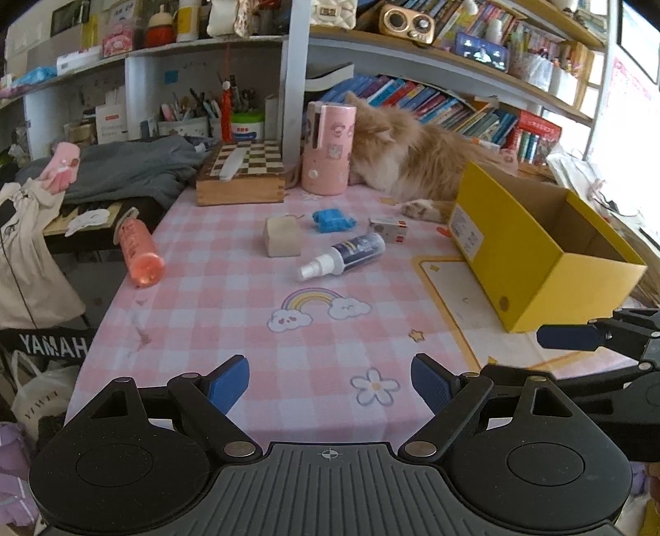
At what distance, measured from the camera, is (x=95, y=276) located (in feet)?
2.600

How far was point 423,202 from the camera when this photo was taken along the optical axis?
487 mm

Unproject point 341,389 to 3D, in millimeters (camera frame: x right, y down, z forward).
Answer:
(7, 83, 234)

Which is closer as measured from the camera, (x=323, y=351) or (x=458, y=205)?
(x=323, y=351)

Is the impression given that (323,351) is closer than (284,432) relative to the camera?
No

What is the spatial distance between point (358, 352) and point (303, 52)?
581mm

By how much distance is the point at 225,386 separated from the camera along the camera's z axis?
10.6 cm

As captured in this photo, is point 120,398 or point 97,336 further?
point 97,336

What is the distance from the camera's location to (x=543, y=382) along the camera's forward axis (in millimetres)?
79

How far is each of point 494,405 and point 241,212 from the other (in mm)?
435

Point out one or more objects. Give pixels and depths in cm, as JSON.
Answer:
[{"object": "pink cylinder", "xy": [327, 149], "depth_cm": 47.3}, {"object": "yellow box", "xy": [536, 264], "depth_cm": 25.8}, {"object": "pink checked tablecloth", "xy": [256, 330], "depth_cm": 27.2}, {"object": "small carton", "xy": [387, 229], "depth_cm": 40.5}, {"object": "orange bottle", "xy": [137, 251], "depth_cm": 27.9}, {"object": "chessboard box", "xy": [243, 171], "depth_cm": 46.4}]

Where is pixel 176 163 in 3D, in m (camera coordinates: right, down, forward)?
(-0.273, -0.213, 0.464)

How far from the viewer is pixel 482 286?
14.11 inches

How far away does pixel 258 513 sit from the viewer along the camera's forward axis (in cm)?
4.2

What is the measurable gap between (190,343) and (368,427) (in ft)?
0.547

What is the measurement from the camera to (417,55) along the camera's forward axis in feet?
1.982

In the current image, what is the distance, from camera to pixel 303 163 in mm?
513

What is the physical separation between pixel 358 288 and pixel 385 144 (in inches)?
13.87
